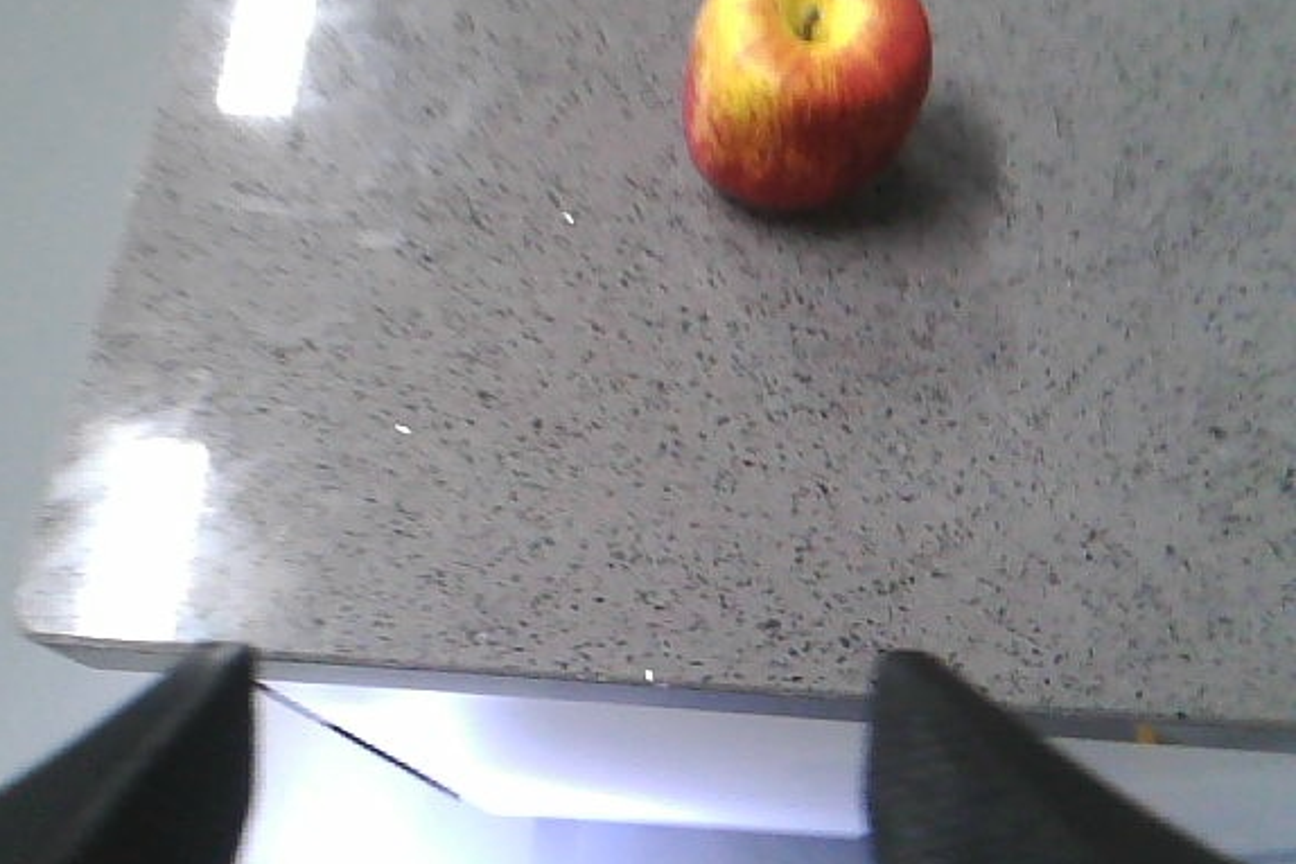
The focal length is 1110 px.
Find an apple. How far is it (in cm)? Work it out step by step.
Pixel: (807, 80)
Endpoints: (685, 78), (929, 78)
Span in the image = 929 - 685 = 244 px
Actual span ~ 6.8 cm
Distance = focal length * actual span / span in the image = 1110 * 6.8 / 244 = 30.9 cm
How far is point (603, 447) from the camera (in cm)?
32.6
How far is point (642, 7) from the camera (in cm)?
39.2
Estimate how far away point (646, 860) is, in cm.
106.7
